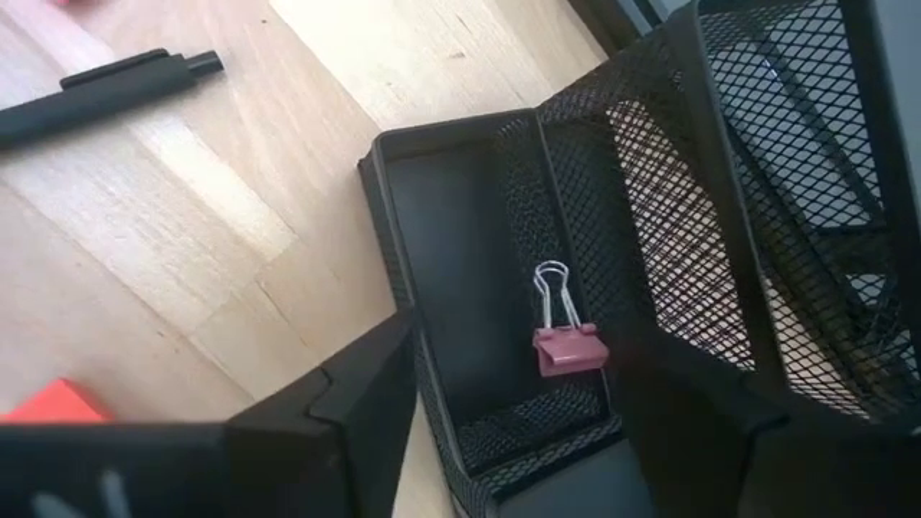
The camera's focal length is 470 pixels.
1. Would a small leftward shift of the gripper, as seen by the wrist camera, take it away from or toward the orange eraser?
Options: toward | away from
toward
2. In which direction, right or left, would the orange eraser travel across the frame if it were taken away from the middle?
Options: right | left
left
